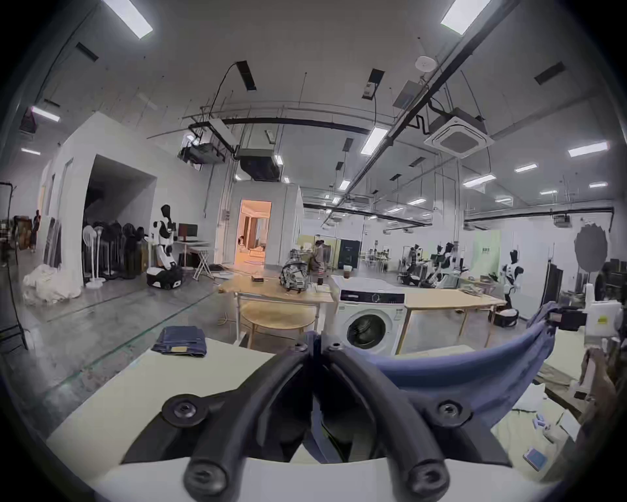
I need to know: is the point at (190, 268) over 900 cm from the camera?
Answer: no
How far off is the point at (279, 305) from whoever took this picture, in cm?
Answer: 201.1 cm
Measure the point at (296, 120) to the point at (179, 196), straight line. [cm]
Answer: 378.9 cm
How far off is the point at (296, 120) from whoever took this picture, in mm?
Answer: 3344 mm
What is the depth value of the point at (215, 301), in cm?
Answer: 284.6 cm
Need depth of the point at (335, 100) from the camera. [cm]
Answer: 415.3 cm
